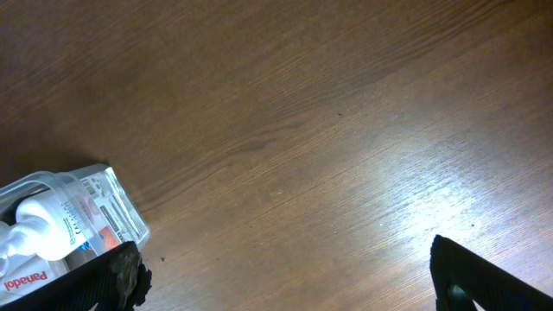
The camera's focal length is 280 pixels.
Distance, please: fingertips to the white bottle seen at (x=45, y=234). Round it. 25 centimetres
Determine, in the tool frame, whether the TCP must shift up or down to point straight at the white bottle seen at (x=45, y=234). down
